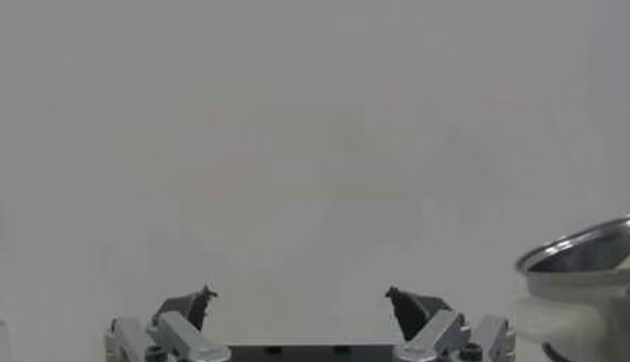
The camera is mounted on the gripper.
closer one? the point at (155, 125) / the point at (543, 319)
[a] the point at (543, 319)
[b] the point at (155, 125)
Answer:
[a] the point at (543, 319)
Give an estimate of the distance between the point at (34, 62) and the point at (568, 199).
[a] 37.1 centimeters
[b] 294.7 centimeters
[c] 147.7 centimeters
[d] 74.0 centimeters
Answer:
[d] 74.0 centimeters
distance camera the point at (568, 199)
[a] 64.4 centimeters
[b] 15.8 centimeters
[c] 31.8 centimeters
Answer:
[a] 64.4 centimeters
